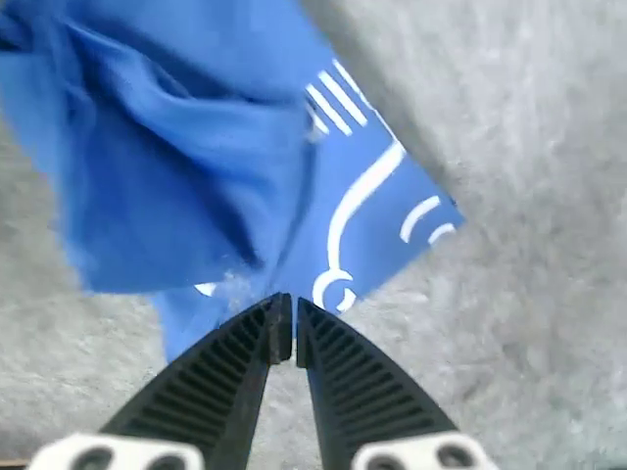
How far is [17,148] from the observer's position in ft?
0.590

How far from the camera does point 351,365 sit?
102 mm

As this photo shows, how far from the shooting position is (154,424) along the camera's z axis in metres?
0.081

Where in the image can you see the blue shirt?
(197,147)

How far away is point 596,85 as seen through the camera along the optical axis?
0.571 ft

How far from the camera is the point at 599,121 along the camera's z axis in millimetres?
179

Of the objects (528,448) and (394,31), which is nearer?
(394,31)

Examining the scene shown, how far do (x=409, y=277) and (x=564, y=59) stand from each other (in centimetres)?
10.8

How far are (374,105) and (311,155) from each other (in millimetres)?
34

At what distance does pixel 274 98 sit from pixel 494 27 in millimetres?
86

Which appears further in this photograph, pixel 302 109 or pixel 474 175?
pixel 474 175

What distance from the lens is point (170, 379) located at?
0.302ft

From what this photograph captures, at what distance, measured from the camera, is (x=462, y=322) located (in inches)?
8.53

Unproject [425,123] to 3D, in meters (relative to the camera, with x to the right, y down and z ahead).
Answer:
(0.041, -0.045, 0.179)

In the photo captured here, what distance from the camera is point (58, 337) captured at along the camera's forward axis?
0.217 metres

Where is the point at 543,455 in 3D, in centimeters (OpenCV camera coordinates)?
(12.5, 12.6, 25.2)

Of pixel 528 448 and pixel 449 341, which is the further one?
pixel 528 448

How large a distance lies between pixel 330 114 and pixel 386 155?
0.026 metres
